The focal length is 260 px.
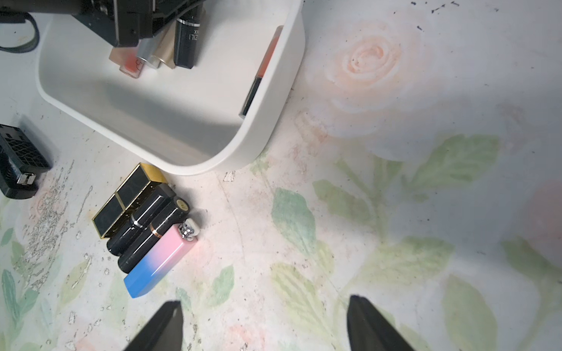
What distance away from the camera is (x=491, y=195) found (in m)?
0.174

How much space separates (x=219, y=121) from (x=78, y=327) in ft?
0.803

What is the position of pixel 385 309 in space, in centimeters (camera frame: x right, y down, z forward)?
(6.8, 8.2, 18.2)

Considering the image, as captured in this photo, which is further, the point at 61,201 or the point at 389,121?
the point at 61,201

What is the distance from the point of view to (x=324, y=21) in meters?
0.218

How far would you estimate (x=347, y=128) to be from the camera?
202 mm

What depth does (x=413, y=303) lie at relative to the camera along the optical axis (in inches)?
7.04

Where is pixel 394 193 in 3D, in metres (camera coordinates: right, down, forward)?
(0.078, 0.011, 0.189)

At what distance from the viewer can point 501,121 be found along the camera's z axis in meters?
0.177

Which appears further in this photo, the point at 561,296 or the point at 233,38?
the point at 233,38

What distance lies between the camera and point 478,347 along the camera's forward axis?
0.168 metres

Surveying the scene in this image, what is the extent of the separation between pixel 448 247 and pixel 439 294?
28 millimetres

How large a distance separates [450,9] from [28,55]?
0.518 metres

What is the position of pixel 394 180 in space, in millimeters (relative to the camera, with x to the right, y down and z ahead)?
(78, 3, 190)

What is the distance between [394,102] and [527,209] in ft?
0.319

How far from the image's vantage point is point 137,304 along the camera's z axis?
0.773 feet

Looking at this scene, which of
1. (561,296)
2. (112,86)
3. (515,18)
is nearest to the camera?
(561,296)

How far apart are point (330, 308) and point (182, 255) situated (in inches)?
4.99

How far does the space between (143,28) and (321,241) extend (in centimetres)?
18.6

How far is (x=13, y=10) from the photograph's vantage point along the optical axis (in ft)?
0.419

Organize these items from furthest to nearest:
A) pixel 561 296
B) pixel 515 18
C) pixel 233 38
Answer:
pixel 233 38, pixel 515 18, pixel 561 296

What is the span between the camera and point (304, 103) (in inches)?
8.42

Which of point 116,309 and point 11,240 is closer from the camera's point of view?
point 116,309
